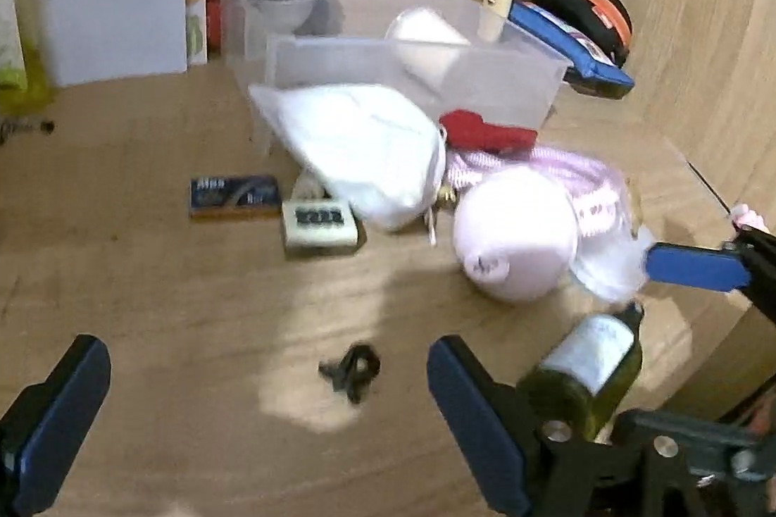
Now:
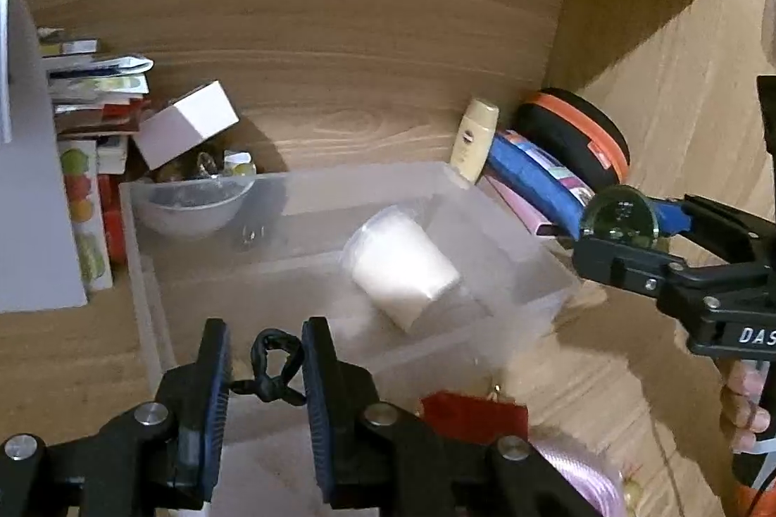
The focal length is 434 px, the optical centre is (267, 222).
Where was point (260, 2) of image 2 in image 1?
out of view
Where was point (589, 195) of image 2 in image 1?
[595, 48]
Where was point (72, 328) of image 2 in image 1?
[174, 84]
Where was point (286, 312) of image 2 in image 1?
hidden
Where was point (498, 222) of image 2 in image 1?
[509, 32]
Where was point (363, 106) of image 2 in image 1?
out of view
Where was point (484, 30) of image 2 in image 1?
out of view
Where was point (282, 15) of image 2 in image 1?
out of view
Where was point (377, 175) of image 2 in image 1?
out of view
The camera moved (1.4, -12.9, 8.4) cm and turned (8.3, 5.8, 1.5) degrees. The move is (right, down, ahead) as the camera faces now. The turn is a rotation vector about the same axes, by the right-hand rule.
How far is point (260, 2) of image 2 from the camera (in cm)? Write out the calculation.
Match in image 1: out of view, so can't triangulate
Depth ≈ 32.3 cm
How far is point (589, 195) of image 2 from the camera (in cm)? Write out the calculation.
Match in image 1: (595, 48)
Lens distortion: too large to triangulate
Depth ≈ 35.9 cm
